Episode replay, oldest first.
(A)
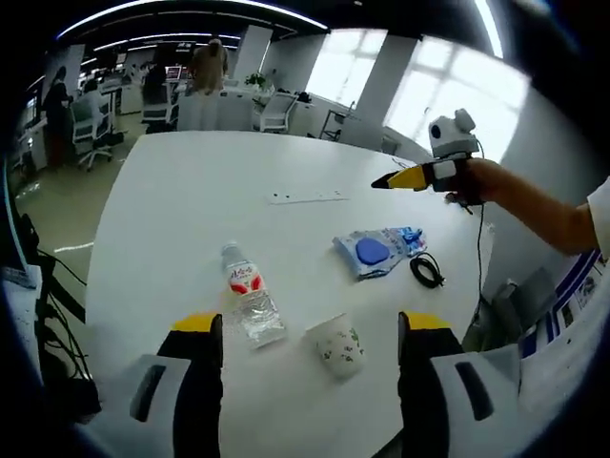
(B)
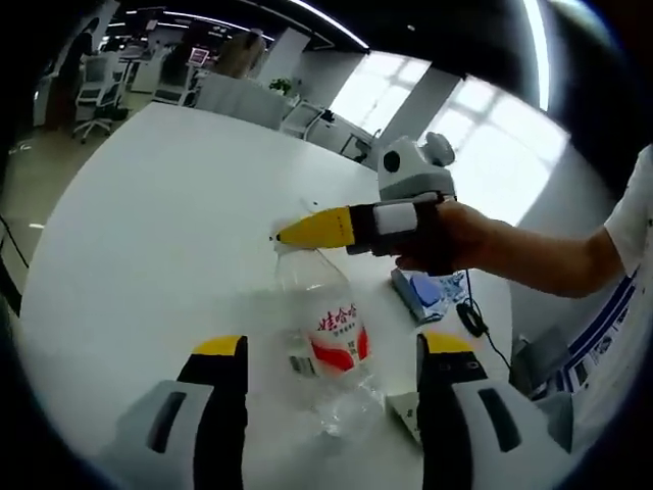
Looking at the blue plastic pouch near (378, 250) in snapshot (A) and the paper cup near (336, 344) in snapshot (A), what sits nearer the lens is the paper cup.
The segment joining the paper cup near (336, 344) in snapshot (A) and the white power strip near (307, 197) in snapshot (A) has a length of 17 inches.
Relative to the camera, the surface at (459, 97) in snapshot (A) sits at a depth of 64 inches.
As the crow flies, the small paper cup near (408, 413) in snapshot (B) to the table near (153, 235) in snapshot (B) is 13 inches.
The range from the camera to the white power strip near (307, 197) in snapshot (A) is 23 inches.
